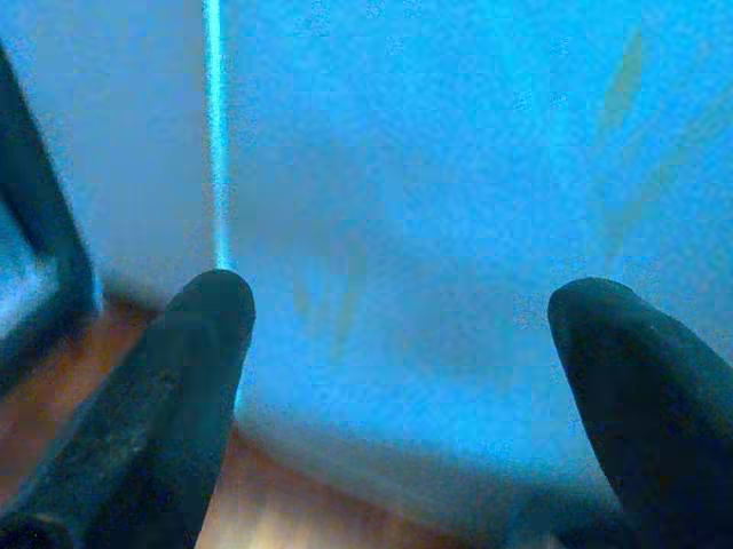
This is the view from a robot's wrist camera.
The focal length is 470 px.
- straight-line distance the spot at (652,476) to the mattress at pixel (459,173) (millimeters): 232
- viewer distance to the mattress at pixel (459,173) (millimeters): 281
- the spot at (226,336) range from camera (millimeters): 79
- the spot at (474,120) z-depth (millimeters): 256
